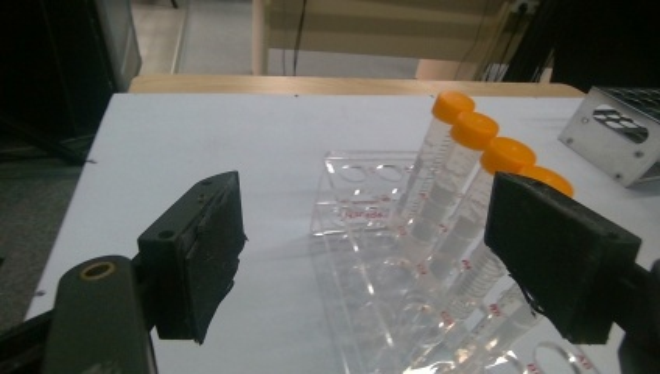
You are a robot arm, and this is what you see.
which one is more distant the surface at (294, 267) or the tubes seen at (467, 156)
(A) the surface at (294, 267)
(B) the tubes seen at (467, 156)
A
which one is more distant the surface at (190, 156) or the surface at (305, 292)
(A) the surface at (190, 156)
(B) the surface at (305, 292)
A
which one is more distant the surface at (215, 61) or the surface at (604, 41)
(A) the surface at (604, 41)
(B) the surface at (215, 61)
B
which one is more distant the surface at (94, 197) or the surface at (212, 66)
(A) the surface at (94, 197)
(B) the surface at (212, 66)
B
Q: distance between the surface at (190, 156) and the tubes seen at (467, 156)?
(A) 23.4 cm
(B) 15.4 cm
A
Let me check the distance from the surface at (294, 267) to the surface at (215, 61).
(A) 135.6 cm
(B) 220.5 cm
B
